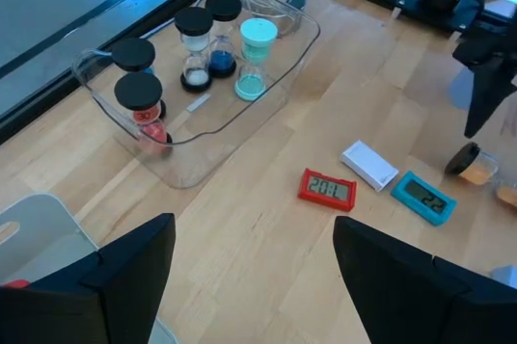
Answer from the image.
the red clock grip opening:
4 cm.
the white block width across:
4 cm.
sensor-to-red clock distance:
36 cm.
est. length of the white block:
6 cm.
